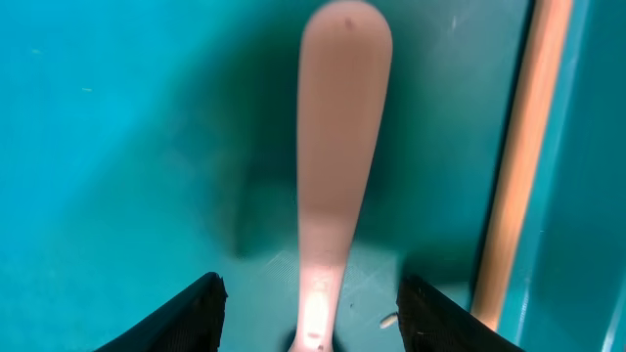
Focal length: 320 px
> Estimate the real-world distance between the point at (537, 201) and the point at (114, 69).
12.8 cm
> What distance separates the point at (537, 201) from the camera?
8.4 cm
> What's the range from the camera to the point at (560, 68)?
7.4 cm
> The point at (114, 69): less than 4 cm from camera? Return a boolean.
False
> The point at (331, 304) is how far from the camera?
10.1 cm
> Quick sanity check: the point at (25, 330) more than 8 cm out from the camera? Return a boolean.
True
